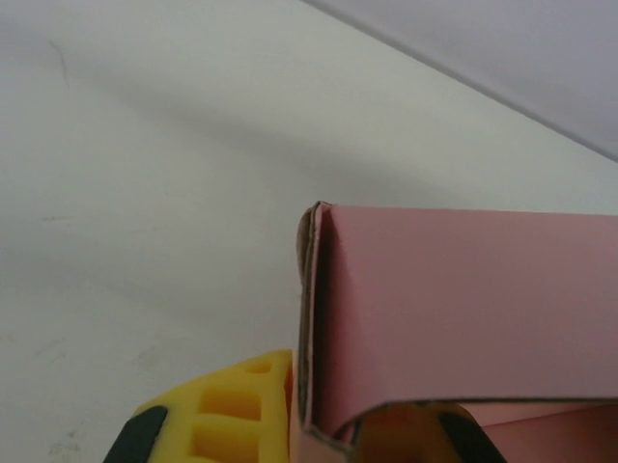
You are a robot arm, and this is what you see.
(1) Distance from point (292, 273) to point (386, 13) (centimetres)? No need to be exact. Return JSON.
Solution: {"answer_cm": 35}
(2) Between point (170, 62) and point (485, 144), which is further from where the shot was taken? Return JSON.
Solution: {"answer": "point (485, 144)"}
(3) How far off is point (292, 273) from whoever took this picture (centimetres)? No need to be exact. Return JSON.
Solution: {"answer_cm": 26}
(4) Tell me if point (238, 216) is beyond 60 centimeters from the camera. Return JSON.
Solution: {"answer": false}
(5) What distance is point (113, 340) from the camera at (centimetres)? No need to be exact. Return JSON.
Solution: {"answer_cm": 21}
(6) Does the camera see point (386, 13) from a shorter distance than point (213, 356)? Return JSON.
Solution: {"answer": false}
